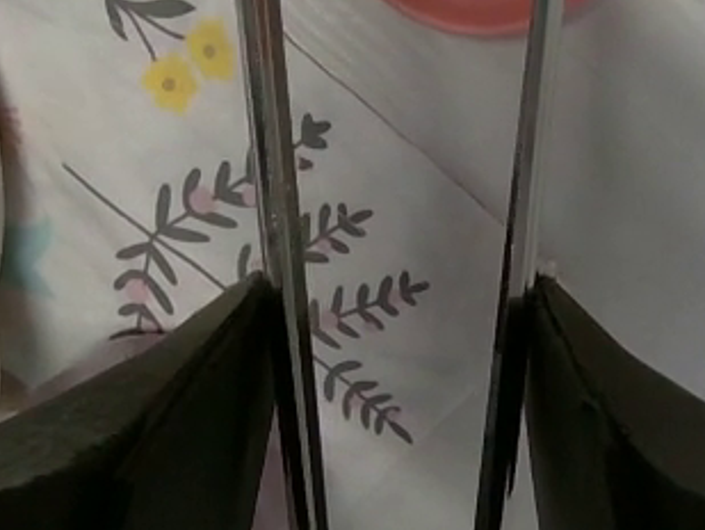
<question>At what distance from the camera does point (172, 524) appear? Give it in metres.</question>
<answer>0.094m</answer>
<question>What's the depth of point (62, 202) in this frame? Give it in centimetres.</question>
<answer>25.2cm</answer>
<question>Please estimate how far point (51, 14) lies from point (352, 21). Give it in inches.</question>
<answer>3.1in</answer>
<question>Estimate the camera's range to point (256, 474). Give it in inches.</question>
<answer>5.3in</answer>
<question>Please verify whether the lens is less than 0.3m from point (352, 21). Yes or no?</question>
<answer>yes</answer>
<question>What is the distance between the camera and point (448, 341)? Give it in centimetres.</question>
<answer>24.1cm</answer>
